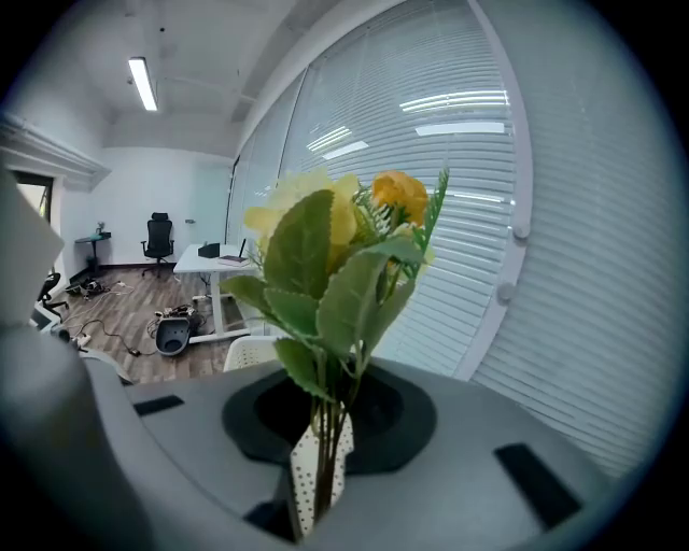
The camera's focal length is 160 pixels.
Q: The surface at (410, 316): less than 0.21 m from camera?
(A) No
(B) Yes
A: (A)
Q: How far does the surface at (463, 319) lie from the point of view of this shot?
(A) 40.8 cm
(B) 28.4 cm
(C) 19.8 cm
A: (B)
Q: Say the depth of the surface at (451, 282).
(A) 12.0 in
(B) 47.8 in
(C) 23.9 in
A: (A)
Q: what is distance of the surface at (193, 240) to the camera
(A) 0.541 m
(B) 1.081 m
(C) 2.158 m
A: (C)
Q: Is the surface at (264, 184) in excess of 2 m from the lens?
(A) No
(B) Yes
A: (A)
